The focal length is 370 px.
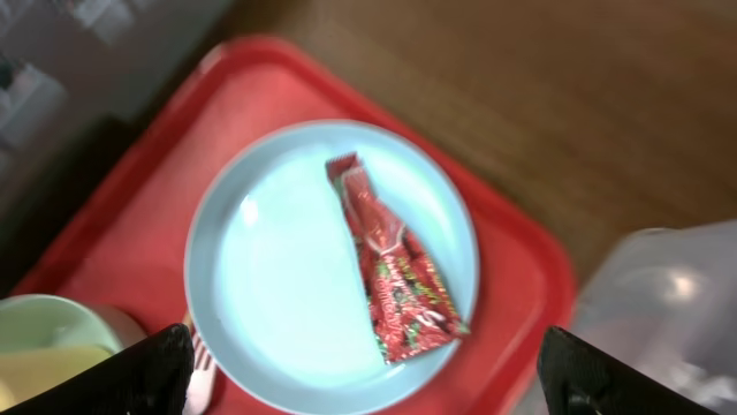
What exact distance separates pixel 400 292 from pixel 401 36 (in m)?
0.18

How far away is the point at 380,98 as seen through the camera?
0.879 feet

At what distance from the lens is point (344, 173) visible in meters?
0.25

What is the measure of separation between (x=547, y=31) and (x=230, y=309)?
294mm

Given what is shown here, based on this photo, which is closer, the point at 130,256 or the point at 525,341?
the point at 525,341

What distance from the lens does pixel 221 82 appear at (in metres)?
0.27

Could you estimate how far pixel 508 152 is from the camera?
0.846ft

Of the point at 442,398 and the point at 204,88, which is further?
the point at 204,88

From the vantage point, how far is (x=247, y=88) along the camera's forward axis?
27.3cm

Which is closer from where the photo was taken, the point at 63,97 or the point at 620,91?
the point at 63,97

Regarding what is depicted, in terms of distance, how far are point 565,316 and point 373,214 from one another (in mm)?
134

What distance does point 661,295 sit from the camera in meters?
0.23

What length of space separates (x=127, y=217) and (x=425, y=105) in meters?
0.23

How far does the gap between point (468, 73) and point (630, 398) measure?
9.51 inches

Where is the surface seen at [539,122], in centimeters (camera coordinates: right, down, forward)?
(12.1, -5.8, 25.9)

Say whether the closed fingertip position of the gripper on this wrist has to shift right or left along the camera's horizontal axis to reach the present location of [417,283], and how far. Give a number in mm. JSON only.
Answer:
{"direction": "right", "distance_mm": 32}

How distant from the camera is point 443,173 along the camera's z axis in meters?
0.25

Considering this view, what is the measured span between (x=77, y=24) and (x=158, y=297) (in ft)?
0.57

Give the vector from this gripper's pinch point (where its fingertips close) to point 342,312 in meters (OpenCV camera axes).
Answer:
(-0.014, 0.035, 0.149)

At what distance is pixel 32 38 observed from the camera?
0.20m

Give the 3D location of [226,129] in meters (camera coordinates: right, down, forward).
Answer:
(-0.100, -0.056, 0.270)

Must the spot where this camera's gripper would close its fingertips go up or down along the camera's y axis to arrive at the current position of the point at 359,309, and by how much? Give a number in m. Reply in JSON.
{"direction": "down", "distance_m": 0.032}

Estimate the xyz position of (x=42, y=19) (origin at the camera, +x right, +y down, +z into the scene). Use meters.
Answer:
(-0.170, -0.099, 0.196)

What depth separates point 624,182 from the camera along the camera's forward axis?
250 millimetres

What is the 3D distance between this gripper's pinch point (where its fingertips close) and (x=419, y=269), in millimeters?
138
